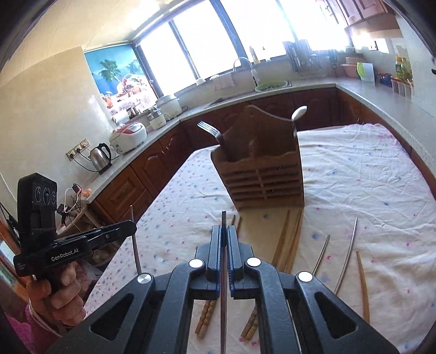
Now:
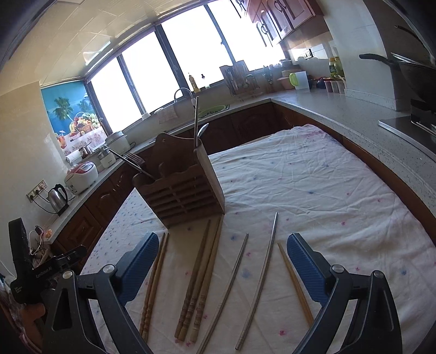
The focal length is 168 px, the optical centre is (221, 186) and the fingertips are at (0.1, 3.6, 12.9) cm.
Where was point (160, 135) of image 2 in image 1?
[249, 110]
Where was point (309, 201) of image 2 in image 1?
[384, 213]
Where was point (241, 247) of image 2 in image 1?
[322, 248]
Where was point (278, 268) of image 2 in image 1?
[352, 277]
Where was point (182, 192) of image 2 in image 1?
[269, 178]
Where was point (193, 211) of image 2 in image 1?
[273, 198]
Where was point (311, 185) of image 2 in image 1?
[386, 195]
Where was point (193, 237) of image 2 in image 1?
[270, 227]
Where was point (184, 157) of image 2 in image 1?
[276, 139]
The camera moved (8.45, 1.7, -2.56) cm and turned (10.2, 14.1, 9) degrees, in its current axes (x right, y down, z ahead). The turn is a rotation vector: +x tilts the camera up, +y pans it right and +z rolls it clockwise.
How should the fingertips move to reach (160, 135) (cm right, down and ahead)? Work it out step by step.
Match in image 1: (249, 110)
Lens distortion: too large to triangulate
Depth ≈ 31.7 cm
Right of the camera ≈ -12.4 cm
Down from the camera ≈ -10.5 cm
Offset = (right, down, depth) − fingertips = (-12.4, -10.5, 31.7) − (0.1, 3.6, 12.9) = (-12.5, -14.1, 18.8) cm
If I closed now, would that point be between the fingertips? no
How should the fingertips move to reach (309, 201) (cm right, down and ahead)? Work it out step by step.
Match in image 1: (384, 213)
Lens distortion: too large to triangulate
Depth ≈ 26.8 cm
Right of the camera ≈ 15.5 cm
Down from the camera ≈ 2.5 cm
Offset = (right, down, depth) − fingertips = (15.5, 2.5, 26.8) − (0.1, 3.6, 12.9) = (15.4, -1.1, 13.9) cm
If I closed now, would that point be between the fingertips? no
